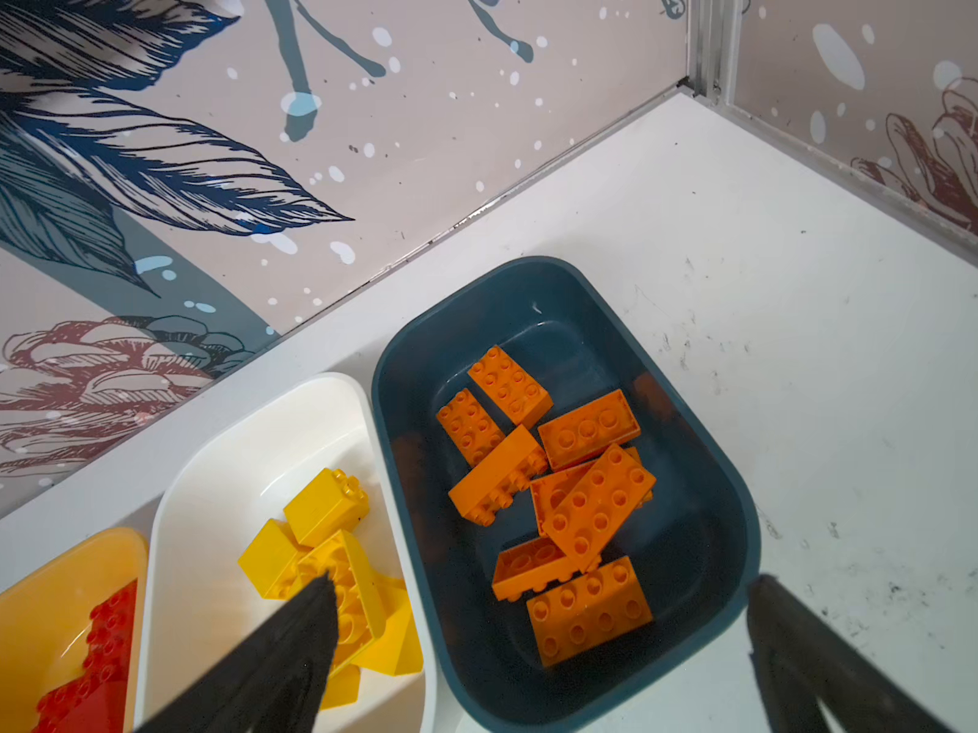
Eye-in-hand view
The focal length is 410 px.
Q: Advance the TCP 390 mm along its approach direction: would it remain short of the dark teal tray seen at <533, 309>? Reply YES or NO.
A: NO
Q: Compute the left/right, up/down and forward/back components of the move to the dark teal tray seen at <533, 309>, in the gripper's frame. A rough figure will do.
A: left: 8 mm, down: 24 mm, forward: 251 mm
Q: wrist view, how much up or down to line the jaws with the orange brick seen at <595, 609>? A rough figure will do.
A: down: 124 mm
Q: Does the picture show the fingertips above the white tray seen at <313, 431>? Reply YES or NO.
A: NO
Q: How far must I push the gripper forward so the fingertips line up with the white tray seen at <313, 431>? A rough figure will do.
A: 205 mm
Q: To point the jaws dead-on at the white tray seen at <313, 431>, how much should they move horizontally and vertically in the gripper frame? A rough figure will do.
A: left: 182 mm, down: 104 mm
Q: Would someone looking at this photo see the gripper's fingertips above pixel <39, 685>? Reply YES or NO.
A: YES
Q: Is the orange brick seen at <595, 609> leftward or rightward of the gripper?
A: right
